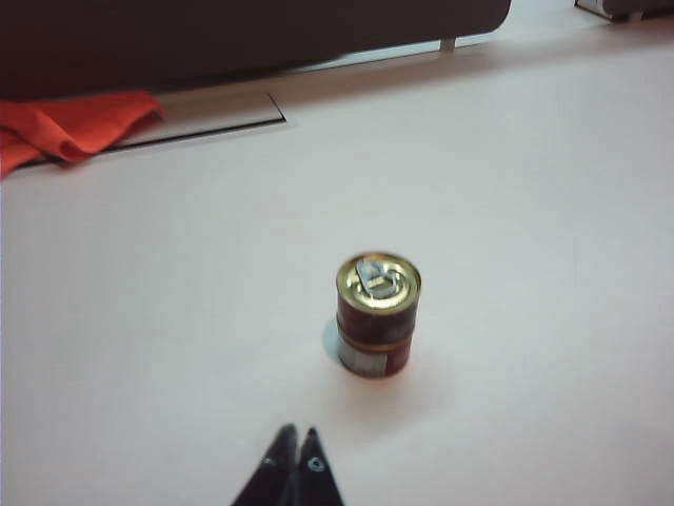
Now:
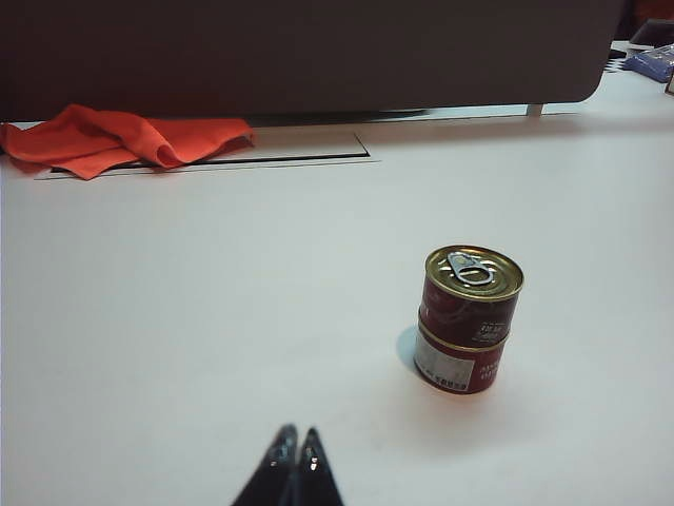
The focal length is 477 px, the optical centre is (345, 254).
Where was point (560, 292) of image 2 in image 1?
[467, 260]
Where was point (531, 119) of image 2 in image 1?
[445, 55]
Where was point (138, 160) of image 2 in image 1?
[41, 155]
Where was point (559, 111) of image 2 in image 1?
[473, 42]
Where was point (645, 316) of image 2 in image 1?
[538, 275]
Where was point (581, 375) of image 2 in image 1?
[482, 344]
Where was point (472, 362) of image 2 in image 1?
[385, 356]
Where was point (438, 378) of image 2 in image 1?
[359, 369]
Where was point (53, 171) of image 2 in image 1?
out of view
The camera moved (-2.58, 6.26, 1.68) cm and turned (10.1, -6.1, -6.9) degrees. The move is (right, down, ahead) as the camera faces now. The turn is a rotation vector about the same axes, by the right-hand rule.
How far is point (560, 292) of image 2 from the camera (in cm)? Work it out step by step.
Same point in image 1: (467, 260)
Lens distortion: small
Corrected for the turn = (467, 260) rotated by (-10.1, 6.1, 6.9) degrees = (519, 366)
Parallax in y = 366 - 292 = 74 px
Pixels from centre = 366 - 254 = 112 px
Depth = (focal length * move down - pixels from centre * move ahead) / parallax = (477 * 6.26 - 112 * 1.68) / 74 = (2986.02 - 188.16) / 74 = 2797.86 / 74 = 37.8 cm
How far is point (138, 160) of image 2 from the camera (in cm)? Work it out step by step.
Same point in image 1: (41, 155)
Lens distortion: small
Corrected for the turn = (41, 155) rotated by (-10.1, 6.1, 6.9) degrees = (122, 214)
Parallax in y = 214 - 160 = 54 px
Pixels from centre = 214 - 254 = -40 px
Depth = (focal length * move down - pixels from centre * move ahead) / parallax = (477 * 6.26 - (-40) * 1.68) / 54 = (2986.02 - (-67.2)) / 54 = 3053.22 / 54 = 56.5 cm
